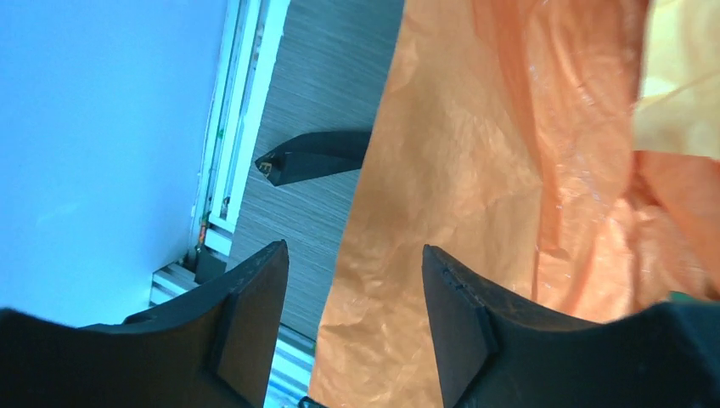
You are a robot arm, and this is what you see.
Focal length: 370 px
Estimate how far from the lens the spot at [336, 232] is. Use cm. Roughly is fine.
32
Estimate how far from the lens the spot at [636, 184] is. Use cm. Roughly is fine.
22
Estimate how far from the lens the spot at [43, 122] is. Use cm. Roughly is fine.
23
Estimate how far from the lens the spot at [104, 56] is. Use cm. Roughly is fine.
25
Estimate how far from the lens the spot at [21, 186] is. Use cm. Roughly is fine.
23
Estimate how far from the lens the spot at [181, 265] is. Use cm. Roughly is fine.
43
